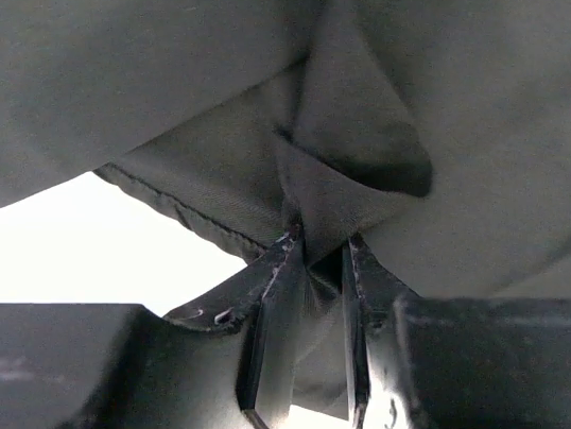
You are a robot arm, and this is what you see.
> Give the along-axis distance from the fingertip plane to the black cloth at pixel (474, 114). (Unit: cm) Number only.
2.1
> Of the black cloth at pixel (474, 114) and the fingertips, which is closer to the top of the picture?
the black cloth at pixel (474, 114)
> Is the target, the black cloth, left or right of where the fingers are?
right
